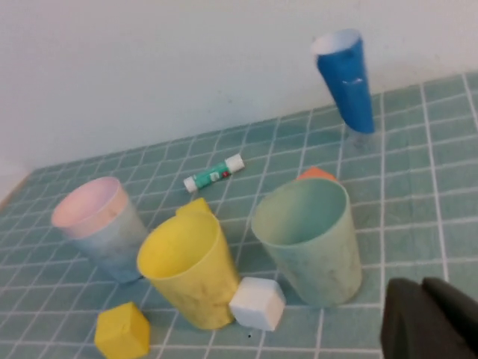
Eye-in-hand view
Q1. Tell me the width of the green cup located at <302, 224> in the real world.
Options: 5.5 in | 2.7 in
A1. 2.7 in

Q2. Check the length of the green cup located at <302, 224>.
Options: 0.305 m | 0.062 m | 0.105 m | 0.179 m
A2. 0.105 m

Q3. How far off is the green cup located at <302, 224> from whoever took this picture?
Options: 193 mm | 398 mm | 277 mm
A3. 398 mm

